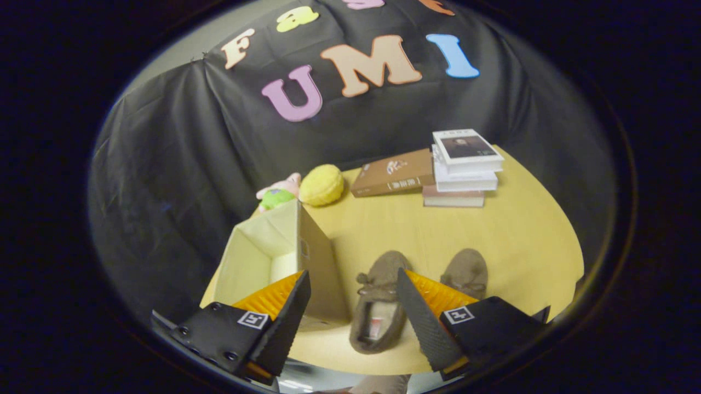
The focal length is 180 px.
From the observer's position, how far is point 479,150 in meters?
0.40

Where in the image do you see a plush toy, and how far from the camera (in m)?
[277, 193], 0.675 m

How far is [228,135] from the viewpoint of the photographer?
0.87 m

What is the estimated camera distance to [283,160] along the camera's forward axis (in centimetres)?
99.6

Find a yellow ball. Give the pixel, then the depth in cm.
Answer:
[321,185], 58.5 cm

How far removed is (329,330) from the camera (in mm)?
252

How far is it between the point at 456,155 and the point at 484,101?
503 millimetres

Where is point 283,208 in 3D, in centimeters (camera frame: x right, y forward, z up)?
(-16.6, 39.2, -1.1)

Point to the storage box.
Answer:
[273, 262]

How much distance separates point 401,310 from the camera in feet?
0.68

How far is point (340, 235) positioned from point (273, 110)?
85.4 cm

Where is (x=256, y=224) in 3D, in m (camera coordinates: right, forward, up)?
(-0.251, 0.403, -0.059)

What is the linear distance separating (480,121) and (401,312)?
896 millimetres

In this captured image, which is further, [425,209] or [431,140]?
[431,140]

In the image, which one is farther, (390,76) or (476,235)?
(390,76)

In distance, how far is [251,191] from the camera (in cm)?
110.7

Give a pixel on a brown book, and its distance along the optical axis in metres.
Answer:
(391, 173), 0.557 metres

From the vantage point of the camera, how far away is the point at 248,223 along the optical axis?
1.302 feet

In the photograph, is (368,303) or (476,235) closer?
(368,303)

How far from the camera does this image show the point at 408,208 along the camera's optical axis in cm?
47.9

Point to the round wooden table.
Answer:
(510, 236)

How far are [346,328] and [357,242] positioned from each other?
0.788 feet
